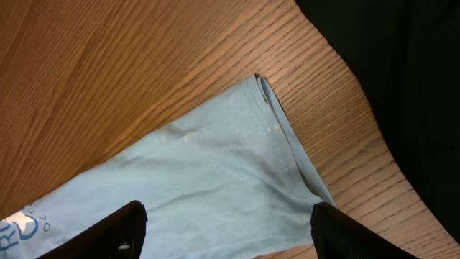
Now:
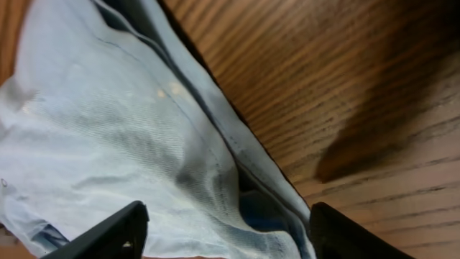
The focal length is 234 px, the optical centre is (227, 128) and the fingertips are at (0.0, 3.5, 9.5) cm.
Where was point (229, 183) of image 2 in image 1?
[295, 174]
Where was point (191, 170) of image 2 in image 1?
[274, 168]
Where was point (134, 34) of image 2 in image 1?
[268, 104]
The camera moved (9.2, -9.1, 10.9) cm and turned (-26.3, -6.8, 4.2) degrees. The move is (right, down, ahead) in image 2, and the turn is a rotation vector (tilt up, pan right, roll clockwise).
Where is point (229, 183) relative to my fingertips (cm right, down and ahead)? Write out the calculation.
Match in image 1: (295, 174)
Lens distortion: small
Without the rotation = (295, 174) rotated by (26.3, 6.8, -4.2) degrees = (328, 57)
Disparity in y = 57 - 183 = -126 px
Pixels from centre = 57 - 128 = -71 px
Depth = (focal length × move down - pixels from centre × move ahead) / disparity = (234 × (-9.1) - (-71) × 10.9) / (-126) = (-2129.4 - (-773.9)) / (-126) = -1355.5 / (-126) = 10.8 cm
Right of the camera = (x - centre x) × depth / focal length = (229 - 227) × 10.8 / 234 = 0.1 cm
Down from the camera = (y - centre y) × depth / focal length = (183 - 128) × 10.8 / 234 = 2.5 cm
From the fingertips = (right, down, depth) - fingertips = (0.1, 2.5, 10.8) - (0.0, 3.5, 9.5) = (0.1, -1.0, 1.3) cm
If I closed now, would that point be between the fingertips? no
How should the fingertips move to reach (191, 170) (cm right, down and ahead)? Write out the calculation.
Match in image 1: (274, 168)
Lens distortion: small
Without the rotation = (274, 168) rotated by (26.3, 6.8, -4.2) degrees = (305, 53)
Disparity in y = 53 - 170 = -117 px
Pixels from centre = 53 - 128 = -75 px
Depth = (focal length × move down - pixels from centre × move ahead) / disparity = (234 × (-9.1) - (-75) × 10.9) / (-117) = (-2129.4 - (-817.5)) / (-117) = -1311.9 / (-117) = 11.2 cm
Right of the camera = (x - centre x) × depth / focal length = (191 - 227) × 11.2 / 234 = -1.7 cm
Down from the camera = (y - centre y) × depth / focal length = (170 - 128) × 11.2 / 234 = 2.0 cm
From the fingertips = (right, down, depth) - fingertips = (-1.7, 2.0, 11.2) - (0.0, 3.5, 9.5) = (-1.7, -1.5, 1.7) cm
If I closed now, would that point be between the fingertips? no
